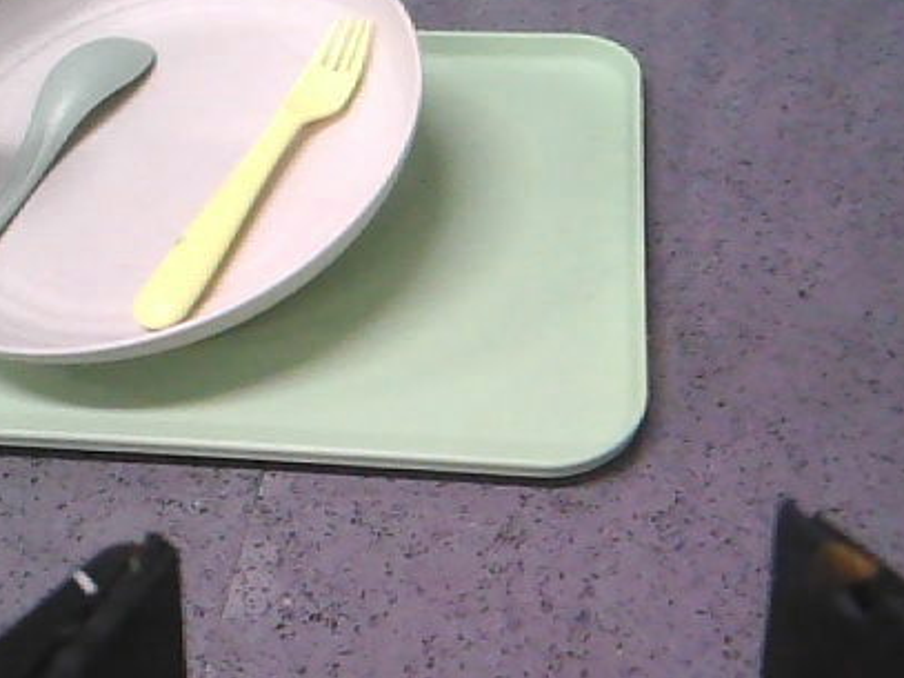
How far must I push the gripper forward so the fingertips line up with the fork? Give it in inches. Use a full sentence.
The along-axis distance from the fingertips to the fork works out to 15.3 inches.
Gripper needs to face the plate seen at (234, 5). What's the shift across and up/down? Give it in inches. Use a full sentence.
The sideways and vertical offset from the gripper's axis to the plate seen at (234, 5) is 4.2 inches to the left and 1.0 inches up.
In this picture, the fork is left of the gripper or right? Use a full sentence.
From the hand's current position, the fork is to the left.
